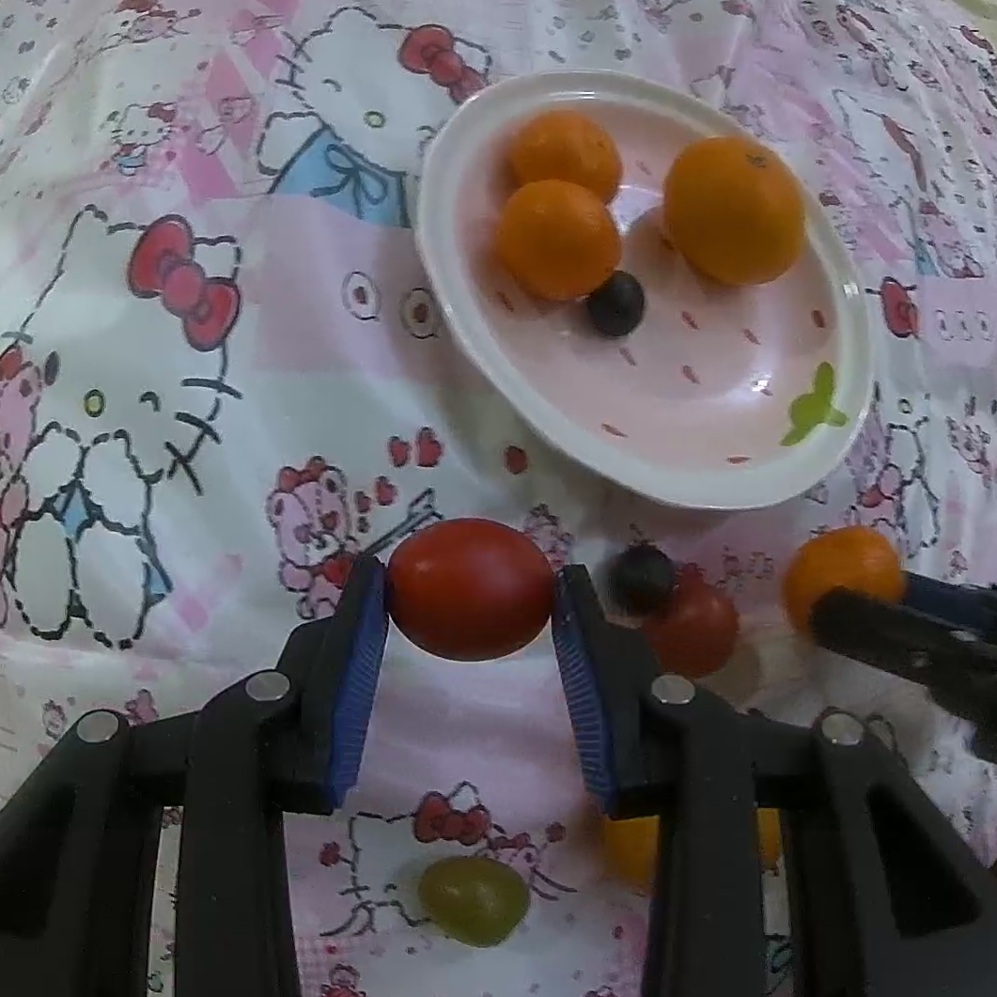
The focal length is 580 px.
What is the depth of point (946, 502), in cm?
21.4
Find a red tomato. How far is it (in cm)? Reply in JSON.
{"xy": [470, 602], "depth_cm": 11.0}
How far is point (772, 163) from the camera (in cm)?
18.6
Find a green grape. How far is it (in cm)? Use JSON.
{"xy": [470, 897], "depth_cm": 12.1}
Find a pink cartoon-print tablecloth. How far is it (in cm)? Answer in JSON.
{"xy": [105, 356], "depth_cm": 14.7}
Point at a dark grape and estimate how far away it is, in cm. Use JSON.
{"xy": [617, 303], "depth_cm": 19.7}
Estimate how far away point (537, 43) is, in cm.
24.0
